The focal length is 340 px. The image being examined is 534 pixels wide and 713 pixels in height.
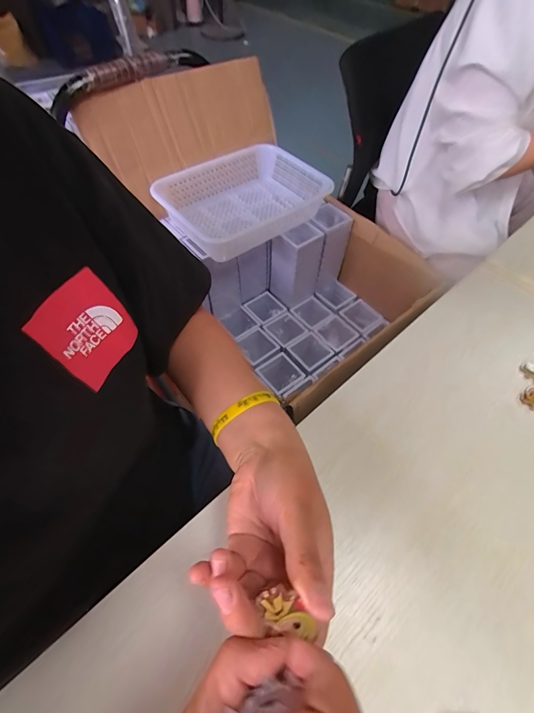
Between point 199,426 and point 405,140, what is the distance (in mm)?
767

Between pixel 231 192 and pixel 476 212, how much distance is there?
567 millimetres

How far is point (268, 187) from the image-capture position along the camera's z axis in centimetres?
92.6

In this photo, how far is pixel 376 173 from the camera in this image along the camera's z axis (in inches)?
33.61

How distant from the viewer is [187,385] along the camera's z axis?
339mm

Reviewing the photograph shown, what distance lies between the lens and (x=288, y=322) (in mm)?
909

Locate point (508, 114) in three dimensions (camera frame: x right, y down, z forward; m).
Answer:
(0.423, -0.424, 0.596)

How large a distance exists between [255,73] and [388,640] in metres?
1.08

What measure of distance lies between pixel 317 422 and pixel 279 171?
2.522 ft

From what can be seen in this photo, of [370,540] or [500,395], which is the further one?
[500,395]

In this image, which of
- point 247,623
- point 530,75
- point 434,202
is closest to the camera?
point 247,623

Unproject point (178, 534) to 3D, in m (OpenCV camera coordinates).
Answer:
(-0.075, 0.152, 0.290)

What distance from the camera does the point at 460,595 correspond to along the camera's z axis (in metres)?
0.27

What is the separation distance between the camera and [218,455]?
523 millimetres

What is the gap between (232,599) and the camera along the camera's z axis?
167 mm

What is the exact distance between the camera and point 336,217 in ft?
2.92

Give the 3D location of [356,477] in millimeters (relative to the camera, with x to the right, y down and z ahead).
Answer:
(84, 114, 321)

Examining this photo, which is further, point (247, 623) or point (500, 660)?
point (500, 660)

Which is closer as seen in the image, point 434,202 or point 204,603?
point 204,603

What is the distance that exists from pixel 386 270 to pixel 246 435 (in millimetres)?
705

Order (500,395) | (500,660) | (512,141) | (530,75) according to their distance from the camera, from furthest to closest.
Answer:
(512,141), (530,75), (500,395), (500,660)

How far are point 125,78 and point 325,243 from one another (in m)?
0.54

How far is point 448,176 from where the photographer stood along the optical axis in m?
0.69
